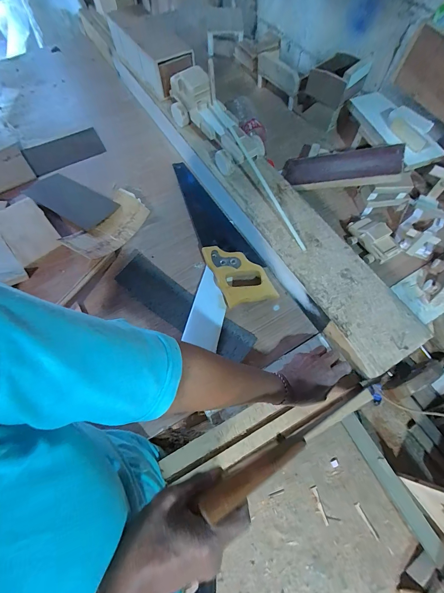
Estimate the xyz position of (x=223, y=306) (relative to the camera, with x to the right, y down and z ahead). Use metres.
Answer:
(0.002, 0.018, 0.516)

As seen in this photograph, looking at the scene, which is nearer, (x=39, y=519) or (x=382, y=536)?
(x=39, y=519)

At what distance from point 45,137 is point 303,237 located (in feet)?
2.39

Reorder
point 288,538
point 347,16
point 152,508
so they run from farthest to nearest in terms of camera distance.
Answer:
point 288,538 > point 347,16 > point 152,508

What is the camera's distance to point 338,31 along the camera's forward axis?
2.860 feet

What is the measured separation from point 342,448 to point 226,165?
111.0cm

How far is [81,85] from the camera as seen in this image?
88.7 cm

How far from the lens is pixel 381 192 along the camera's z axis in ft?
1.83

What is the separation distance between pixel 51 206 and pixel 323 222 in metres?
0.60

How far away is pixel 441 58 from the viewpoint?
541 millimetres

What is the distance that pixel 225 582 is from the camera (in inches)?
36.86

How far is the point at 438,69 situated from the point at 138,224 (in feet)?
2.25

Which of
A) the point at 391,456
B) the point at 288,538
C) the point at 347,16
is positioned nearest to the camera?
the point at 347,16

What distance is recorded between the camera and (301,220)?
524mm

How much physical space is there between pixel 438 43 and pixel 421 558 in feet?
4.79

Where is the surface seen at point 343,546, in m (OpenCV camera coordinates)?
(0.427, 0.877, 0.975)

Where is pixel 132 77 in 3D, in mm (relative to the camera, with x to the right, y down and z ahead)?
(-245, -596, 756)

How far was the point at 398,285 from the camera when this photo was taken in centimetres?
53.9

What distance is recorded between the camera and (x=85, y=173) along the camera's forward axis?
67.7 cm

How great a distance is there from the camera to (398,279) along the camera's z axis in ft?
1.79

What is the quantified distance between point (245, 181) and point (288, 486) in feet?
3.57

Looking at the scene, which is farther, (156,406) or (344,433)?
(344,433)

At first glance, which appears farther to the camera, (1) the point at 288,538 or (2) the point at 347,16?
(1) the point at 288,538
